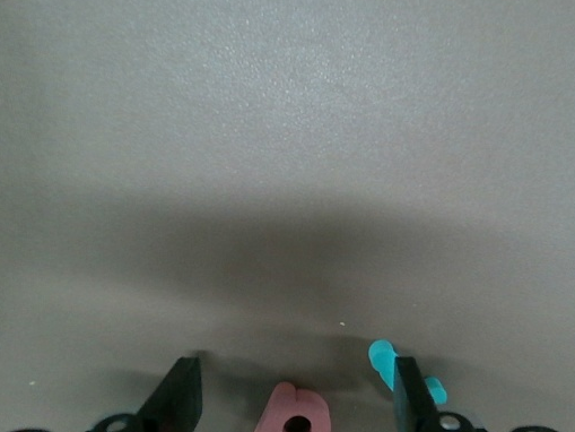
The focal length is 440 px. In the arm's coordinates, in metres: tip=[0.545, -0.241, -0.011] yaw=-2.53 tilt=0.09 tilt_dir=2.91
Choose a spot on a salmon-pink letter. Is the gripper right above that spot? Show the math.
Salmon-pink letter: pixel (292, 428)
Spot straight below the gripper: (296, 375)
Offset right in the picture ~ -0.003 m
Offset up in the picture ~ -0.020 m
Picture right, in the arm's axes = (cos(yaw), sin(yaw)) = (cos(-2.53), sin(-2.53)) = (-0.819, -0.574)
Picture up, in the arm's axes = (-sin(yaw), cos(yaw)) = (0.574, -0.819)
Move = offset right * picture right + offset up * picture up = -0.003 * (-0.819, -0.574) + (-0.020) * (0.574, -0.819) = (-0.009, 0.018) m
New position = tip + move = (0.545, -0.241) + (-0.009, 0.018) = (0.536, -0.223) m
Distance to move = sqrt((-0.009)**2 + 0.018**2) = 0.02012 m
Lined up (within 0.02 m)? 0.02012 >= 0.02, so no
